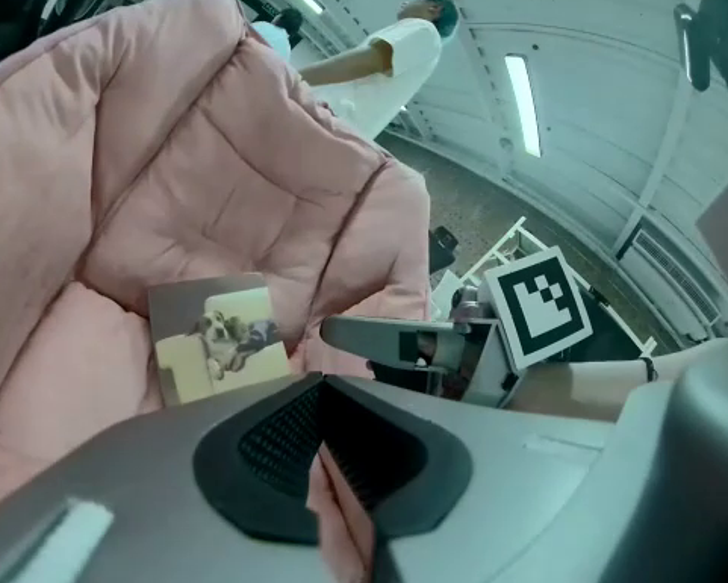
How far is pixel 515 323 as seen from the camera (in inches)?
5.40

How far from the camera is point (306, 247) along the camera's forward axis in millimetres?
407

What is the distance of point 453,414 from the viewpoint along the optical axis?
0.077 metres

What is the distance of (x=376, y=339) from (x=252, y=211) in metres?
0.309

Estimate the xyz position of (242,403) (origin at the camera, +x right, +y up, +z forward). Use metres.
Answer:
(-0.044, -0.044, 0.076)

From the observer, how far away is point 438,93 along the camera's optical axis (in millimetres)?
2642

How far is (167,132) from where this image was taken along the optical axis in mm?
200

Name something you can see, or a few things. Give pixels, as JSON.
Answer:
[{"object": "book", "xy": [217, 333]}]

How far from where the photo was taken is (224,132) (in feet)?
0.869

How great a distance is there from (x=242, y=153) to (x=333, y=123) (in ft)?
0.613

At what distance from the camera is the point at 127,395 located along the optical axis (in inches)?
6.61

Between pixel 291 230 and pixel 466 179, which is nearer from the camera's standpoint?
pixel 291 230

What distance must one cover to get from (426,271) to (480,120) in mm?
3507

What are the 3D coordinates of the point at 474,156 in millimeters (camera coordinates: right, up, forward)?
(1983, 2246, 3460)

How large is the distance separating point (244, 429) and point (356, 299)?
382mm

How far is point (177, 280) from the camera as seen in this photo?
26.4 centimetres

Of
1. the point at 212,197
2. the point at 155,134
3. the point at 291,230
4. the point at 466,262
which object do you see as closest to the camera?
the point at 155,134

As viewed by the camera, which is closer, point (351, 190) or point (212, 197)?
point (212, 197)
